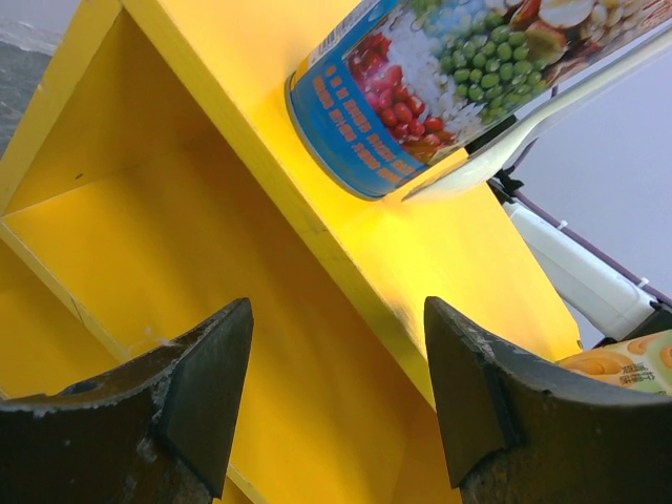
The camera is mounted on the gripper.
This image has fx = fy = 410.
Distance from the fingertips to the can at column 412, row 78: 8 centimeters.
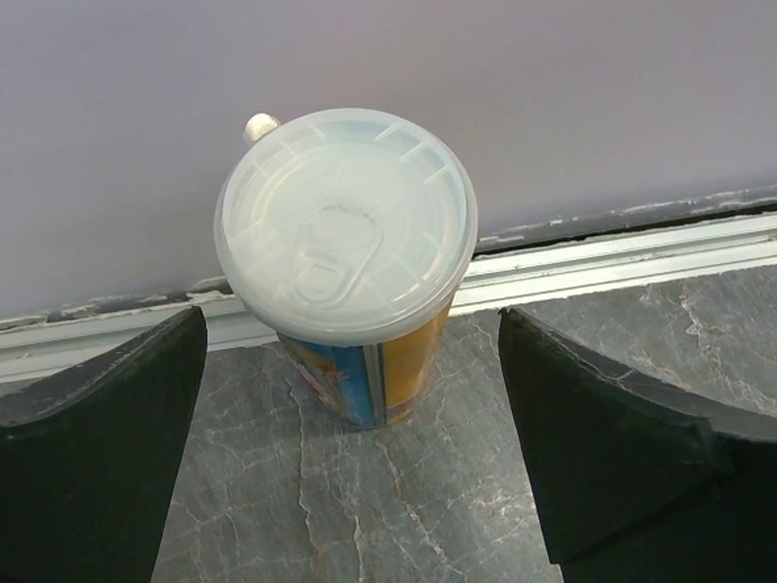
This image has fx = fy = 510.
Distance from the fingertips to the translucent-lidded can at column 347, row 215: 4 centimeters.
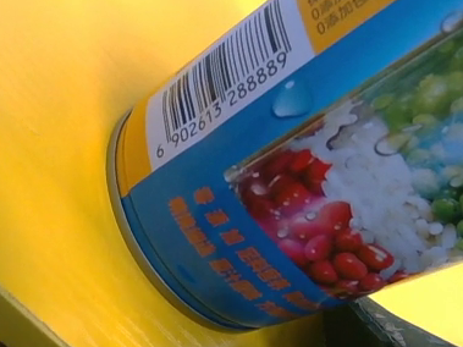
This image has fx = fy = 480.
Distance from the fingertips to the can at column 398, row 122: 9 centimeters.
